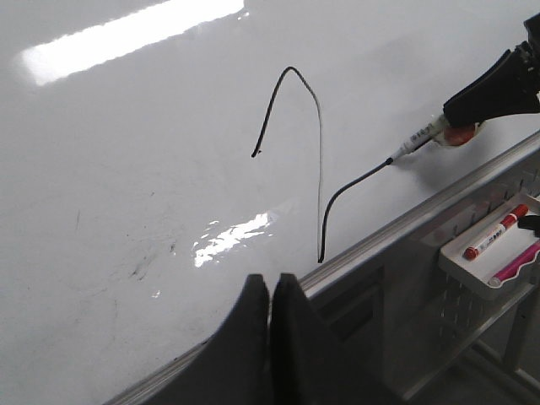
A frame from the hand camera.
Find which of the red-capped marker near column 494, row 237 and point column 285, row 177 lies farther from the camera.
the red-capped marker near column 494, row 237
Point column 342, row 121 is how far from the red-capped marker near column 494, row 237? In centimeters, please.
31 centimeters
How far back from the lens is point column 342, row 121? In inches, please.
16 inches
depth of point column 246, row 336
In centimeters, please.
8 centimeters
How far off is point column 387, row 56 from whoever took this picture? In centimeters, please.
43 centimeters
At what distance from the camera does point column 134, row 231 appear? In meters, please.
0.31 meters
